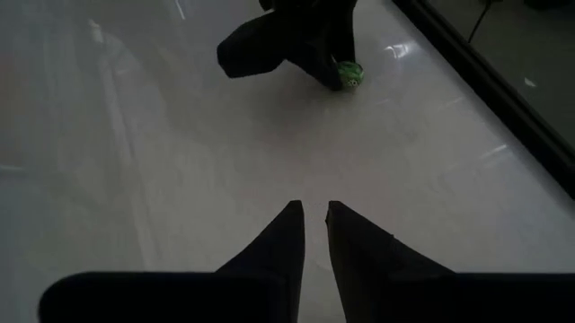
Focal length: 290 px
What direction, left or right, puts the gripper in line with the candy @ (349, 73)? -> Going by the photo, right.
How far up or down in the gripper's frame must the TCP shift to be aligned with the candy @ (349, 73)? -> You'd move 0.038 metres up.
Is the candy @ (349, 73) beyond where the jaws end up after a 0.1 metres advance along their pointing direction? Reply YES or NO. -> YES
